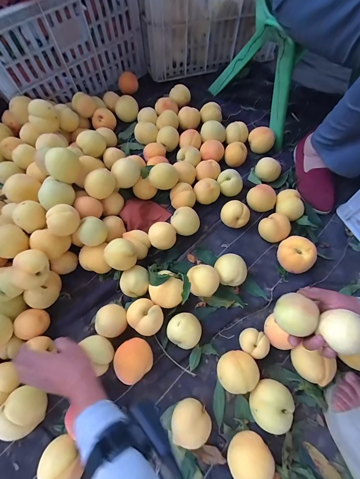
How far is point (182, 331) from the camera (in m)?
0.45
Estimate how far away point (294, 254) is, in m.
0.49
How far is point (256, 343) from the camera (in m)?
0.45
